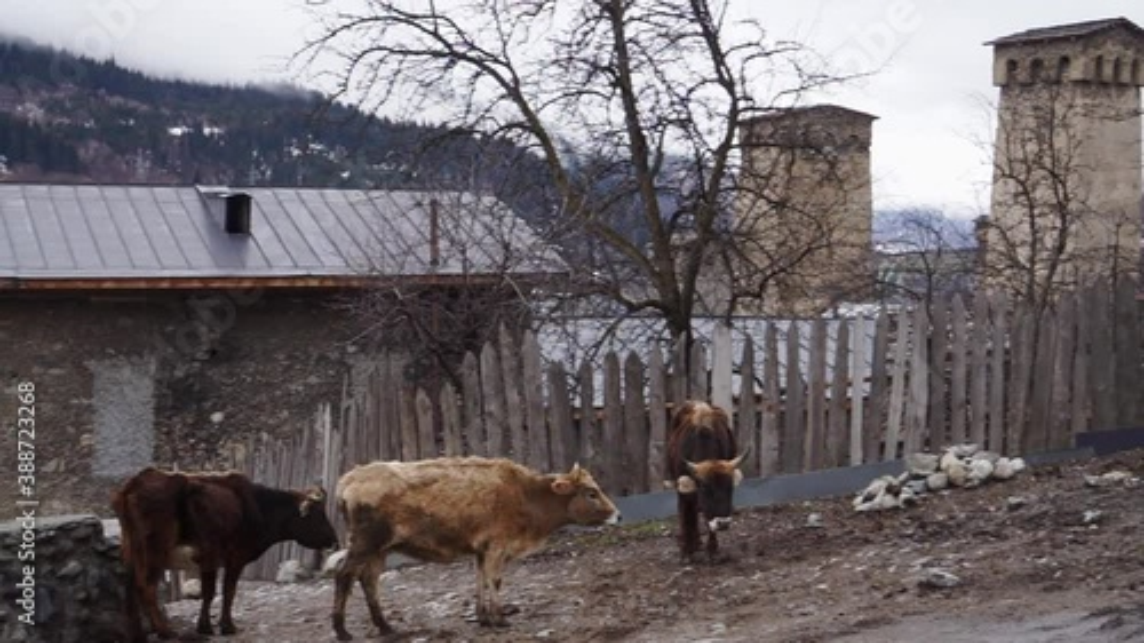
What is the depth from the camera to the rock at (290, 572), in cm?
1385.9
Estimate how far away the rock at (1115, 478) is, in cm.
1039.5
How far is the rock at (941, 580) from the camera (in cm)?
818.0
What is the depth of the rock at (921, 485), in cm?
1110.9
